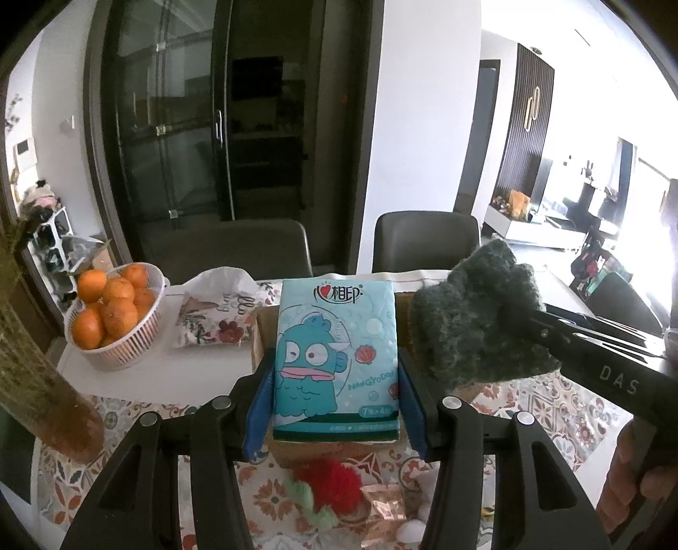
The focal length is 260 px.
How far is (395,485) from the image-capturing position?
0.26 meters

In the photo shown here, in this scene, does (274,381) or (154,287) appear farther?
(154,287)

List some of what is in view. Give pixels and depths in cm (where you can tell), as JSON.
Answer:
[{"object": "teal tissue pack", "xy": [335, 360], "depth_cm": 10.1}, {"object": "red pom-pom", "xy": [333, 478], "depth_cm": 21.9}, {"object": "floral tissue bag", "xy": [216, 317], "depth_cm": 39.6}, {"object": "cardboard box", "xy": [261, 334]}]

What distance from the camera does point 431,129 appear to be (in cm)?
113.6

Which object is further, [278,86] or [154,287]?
[278,86]

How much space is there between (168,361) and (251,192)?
51.33 inches

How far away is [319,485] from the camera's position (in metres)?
0.21

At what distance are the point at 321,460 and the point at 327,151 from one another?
1.48 metres

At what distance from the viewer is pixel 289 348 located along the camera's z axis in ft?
0.33

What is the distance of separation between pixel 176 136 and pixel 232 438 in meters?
1.50

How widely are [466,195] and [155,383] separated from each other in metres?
3.38

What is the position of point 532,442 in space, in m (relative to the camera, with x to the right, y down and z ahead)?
(0.059, 0.046, 0.051)

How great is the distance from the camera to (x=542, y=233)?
7.260 ft

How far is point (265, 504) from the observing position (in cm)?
22.8

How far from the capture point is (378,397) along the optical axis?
96mm

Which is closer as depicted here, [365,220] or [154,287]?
[154,287]

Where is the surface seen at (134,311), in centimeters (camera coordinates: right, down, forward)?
(-33.6, 3.9, 33.9)

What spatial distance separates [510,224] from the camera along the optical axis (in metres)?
2.08
